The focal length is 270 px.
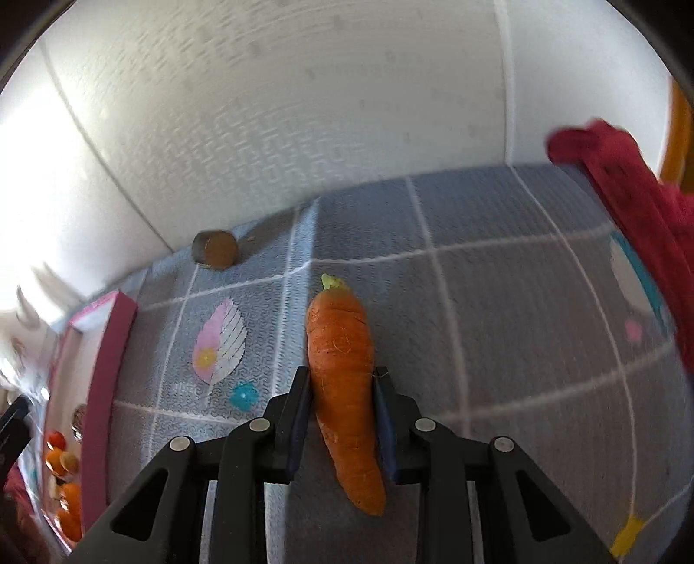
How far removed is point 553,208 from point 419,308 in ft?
0.50

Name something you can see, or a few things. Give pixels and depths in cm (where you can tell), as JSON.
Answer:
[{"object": "box", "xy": [109, 373]}, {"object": "red cloth", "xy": [629, 208]}, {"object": "orange carrot", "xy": [345, 378], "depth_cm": 10.2}]

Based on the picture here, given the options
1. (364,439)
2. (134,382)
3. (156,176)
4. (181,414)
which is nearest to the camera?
(364,439)

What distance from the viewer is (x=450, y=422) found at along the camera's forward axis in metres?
0.10

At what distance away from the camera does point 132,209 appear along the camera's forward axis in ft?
0.72

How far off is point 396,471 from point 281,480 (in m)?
0.03

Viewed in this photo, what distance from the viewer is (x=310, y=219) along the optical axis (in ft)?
0.71

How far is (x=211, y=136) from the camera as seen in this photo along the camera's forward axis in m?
0.18

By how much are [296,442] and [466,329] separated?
0.10 meters

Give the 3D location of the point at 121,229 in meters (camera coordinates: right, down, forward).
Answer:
(-0.274, -0.089, 0.238)

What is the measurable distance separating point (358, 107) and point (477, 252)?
14.6 cm

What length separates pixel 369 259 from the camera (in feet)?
0.57

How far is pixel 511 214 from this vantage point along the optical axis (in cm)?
16.2

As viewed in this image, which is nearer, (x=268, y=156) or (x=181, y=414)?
(x=181, y=414)

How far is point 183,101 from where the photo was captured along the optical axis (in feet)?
0.48

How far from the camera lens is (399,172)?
22.2cm

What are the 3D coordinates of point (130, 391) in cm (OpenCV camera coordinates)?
(-18.8, 8.1, 17.2)
